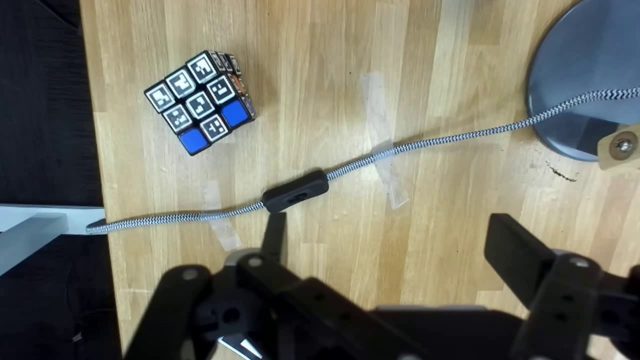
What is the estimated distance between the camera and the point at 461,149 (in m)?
0.331

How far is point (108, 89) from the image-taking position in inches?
11.90

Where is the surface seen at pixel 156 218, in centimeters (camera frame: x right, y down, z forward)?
(-14.6, 3.3, 33.0)

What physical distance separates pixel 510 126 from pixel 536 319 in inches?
9.59

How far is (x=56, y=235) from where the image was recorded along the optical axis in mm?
986

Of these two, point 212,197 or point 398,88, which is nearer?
point 398,88

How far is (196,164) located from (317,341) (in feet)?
0.879

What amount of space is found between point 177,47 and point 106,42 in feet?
0.181

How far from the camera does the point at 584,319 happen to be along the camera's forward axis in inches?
3.32

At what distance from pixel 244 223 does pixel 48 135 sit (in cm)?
95.8

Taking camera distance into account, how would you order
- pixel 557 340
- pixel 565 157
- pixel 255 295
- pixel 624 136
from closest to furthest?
pixel 557 340 → pixel 255 295 → pixel 624 136 → pixel 565 157

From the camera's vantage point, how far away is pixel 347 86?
308mm

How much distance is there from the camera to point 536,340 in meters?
0.074

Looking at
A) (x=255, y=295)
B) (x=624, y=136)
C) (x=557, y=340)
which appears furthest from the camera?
(x=624, y=136)

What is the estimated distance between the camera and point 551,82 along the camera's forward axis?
312 mm

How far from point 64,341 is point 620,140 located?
1.492 metres

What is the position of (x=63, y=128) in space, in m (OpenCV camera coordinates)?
(-0.699, -0.147, 1.003)

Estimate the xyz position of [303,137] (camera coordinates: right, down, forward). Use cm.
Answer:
(-1.4, -3.9, 32.0)

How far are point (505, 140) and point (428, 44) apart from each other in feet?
0.370

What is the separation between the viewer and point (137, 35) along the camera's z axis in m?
0.290

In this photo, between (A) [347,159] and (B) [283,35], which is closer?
(B) [283,35]

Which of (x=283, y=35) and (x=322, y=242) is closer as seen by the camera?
(x=283, y=35)

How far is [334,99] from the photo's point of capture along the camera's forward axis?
31.1cm
